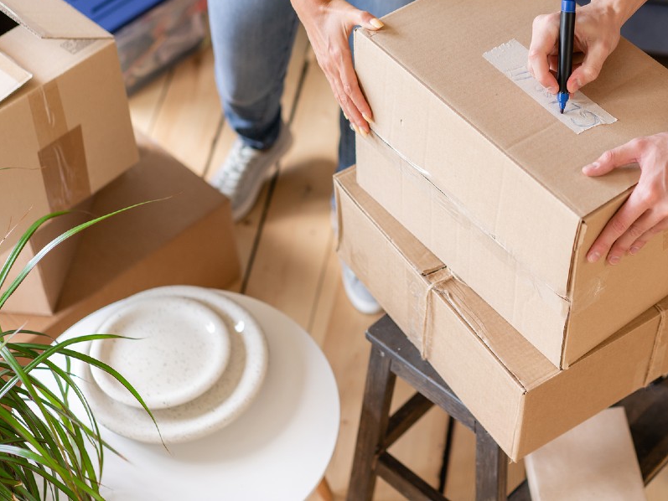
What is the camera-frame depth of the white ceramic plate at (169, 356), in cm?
118.1
